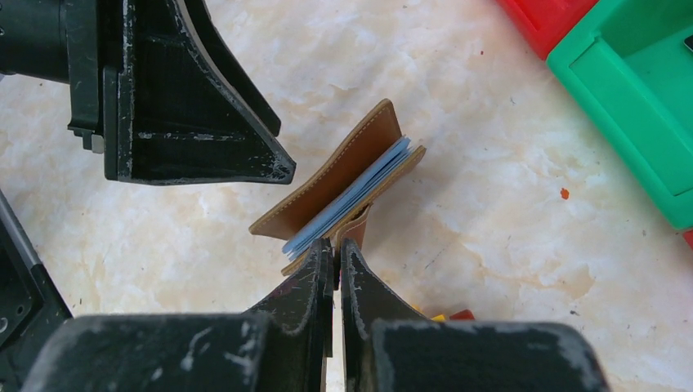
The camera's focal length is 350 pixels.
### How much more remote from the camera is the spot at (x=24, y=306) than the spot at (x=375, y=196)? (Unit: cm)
by 13.5 cm

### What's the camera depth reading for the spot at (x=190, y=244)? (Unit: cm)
Depth: 30.0 cm.

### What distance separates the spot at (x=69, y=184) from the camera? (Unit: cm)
About 37.4 cm.

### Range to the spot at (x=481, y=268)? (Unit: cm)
Close to 22.2 cm.

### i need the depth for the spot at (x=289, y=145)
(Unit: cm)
The camera is 29.7 cm from the spot at (x=289, y=145).

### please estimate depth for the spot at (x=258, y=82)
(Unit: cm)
About 32.9 cm.

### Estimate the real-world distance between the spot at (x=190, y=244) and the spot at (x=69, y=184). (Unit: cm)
The distance is about 18.9 cm.

